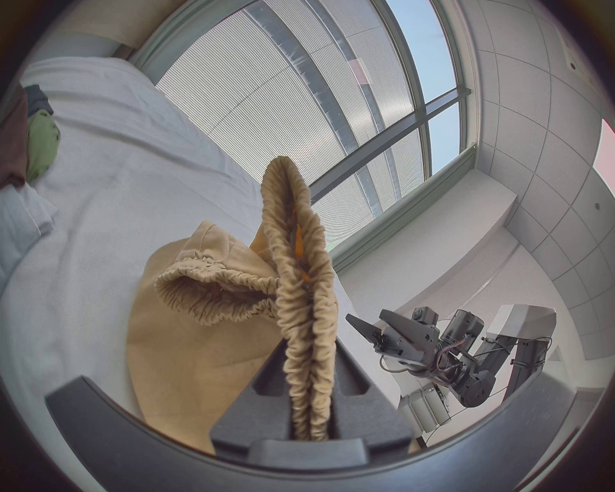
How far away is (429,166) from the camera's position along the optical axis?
1701 mm

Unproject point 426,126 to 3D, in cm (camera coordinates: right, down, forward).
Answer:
(126.4, -127.9, 127.7)

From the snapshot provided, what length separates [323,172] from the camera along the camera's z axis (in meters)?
1.372

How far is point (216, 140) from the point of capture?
0.882 meters

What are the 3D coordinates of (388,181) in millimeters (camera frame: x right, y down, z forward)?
(850, -685, 1584)

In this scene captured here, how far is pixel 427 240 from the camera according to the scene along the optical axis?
1761 millimetres

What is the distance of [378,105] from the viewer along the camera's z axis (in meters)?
1.063

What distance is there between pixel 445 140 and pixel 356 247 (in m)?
1.872

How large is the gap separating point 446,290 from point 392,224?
1.190m

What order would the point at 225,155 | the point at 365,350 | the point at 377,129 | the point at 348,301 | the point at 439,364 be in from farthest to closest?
the point at 377,129 > the point at 348,301 > the point at 225,155 > the point at 365,350 > the point at 439,364

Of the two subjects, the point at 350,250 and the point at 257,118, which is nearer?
the point at 257,118

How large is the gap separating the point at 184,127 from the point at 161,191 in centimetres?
52.1

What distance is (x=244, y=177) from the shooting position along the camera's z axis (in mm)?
852

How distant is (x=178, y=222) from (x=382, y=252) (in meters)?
2.073

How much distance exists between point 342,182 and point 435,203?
1488mm

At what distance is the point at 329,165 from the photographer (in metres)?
1.343

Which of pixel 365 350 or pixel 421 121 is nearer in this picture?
pixel 365 350

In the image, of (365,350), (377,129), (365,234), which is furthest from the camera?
(365,234)

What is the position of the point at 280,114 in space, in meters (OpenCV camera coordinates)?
(-0.180, -0.882, 0.925)

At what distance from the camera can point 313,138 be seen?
3.700 feet

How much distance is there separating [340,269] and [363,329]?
70.83 inches

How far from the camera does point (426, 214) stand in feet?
6.153

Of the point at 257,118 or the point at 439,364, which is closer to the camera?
the point at 439,364
